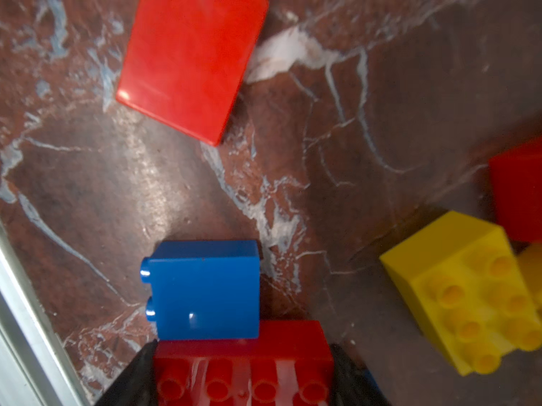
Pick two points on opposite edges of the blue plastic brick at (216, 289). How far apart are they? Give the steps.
Real span ≈ 3.7 cm
Opposite edges: (151, 291), (259, 289)
Span in the image = √((259 - 151)² + (291 - 289)²) = 108 px
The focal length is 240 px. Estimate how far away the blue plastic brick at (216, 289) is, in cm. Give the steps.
Distance = focal length · real span / span in the image = 240 · 3.7 / 108 = 8.2 cm
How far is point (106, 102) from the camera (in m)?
0.084
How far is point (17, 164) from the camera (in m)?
0.089
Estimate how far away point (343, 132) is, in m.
0.087
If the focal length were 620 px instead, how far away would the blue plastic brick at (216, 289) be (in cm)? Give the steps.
Distance = focal length · real span / span in the image = 620 · 3.7 / 108 = 21.2 cm
